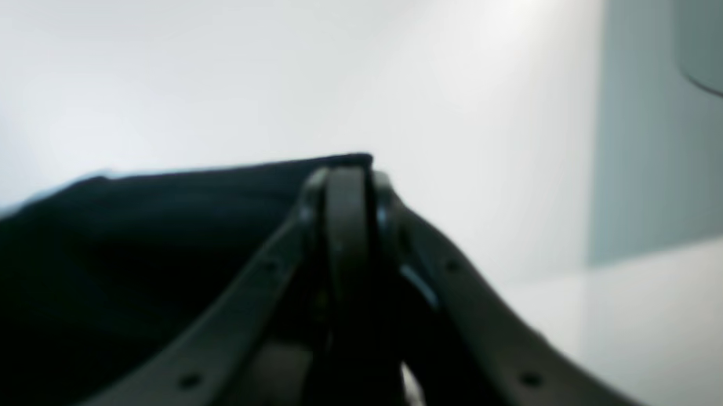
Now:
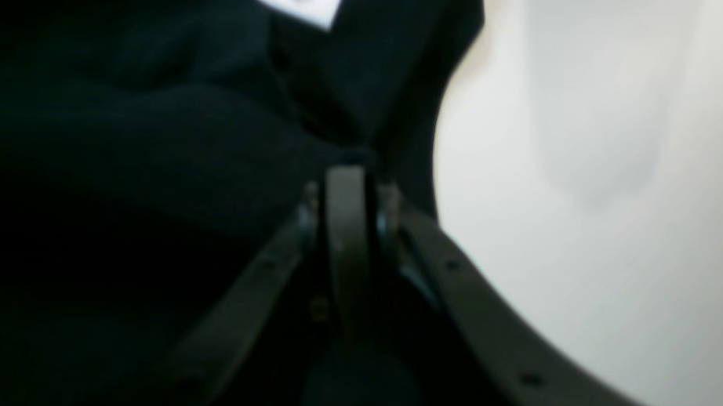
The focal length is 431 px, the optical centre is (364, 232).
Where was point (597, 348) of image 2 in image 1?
out of view
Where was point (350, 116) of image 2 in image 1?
out of view
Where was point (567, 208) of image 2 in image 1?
out of view
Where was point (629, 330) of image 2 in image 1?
out of view
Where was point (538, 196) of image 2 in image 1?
out of view
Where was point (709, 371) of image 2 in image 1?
out of view
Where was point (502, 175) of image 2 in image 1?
out of view
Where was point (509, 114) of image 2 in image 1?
out of view
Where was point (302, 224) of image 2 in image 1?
on the gripper
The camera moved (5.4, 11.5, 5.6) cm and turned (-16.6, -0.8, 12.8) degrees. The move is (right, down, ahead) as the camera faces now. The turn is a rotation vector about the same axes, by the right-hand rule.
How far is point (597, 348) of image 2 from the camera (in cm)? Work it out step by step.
Match in image 1: out of view, so can't triangulate
Depth by eye ≈ 18.3 cm
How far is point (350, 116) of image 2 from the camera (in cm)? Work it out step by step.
Match in image 1: out of view, so can't triangulate
Depth by eye ≈ 16.0 cm
